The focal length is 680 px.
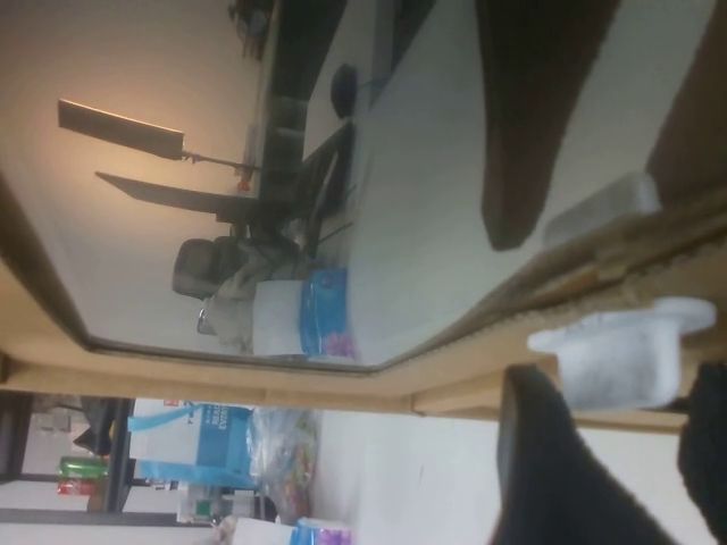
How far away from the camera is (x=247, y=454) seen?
4.207ft

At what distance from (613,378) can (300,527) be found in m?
0.85

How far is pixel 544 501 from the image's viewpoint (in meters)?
0.04

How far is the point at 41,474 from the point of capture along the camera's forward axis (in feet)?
9.59

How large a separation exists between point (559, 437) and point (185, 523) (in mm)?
1772

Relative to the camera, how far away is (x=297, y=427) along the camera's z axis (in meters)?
1.21

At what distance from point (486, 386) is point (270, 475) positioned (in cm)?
107.5

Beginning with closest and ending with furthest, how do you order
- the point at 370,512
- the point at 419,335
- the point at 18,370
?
the point at 419,335, the point at 18,370, the point at 370,512

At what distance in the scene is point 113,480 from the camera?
1.79m

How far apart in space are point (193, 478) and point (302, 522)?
0.47 meters

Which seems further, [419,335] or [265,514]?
[265,514]

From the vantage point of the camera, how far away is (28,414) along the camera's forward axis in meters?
2.92

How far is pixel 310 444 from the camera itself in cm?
119.7

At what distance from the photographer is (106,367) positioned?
0.20m

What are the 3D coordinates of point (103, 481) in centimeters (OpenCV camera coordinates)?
(-70.1, 56.7, 193.9)

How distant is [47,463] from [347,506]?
2.40 m

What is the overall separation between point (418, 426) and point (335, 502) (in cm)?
35.5

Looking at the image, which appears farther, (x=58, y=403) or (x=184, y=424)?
(x=58, y=403)

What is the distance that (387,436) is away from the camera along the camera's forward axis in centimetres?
83.6

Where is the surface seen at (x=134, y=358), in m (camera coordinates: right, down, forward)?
(-0.059, 0.021, 0.185)

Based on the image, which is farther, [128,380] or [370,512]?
[370,512]

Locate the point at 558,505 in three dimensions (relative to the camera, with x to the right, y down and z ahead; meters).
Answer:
(0.013, 0.015, 0.045)

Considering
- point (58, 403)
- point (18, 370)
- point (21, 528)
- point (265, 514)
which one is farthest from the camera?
point (58, 403)
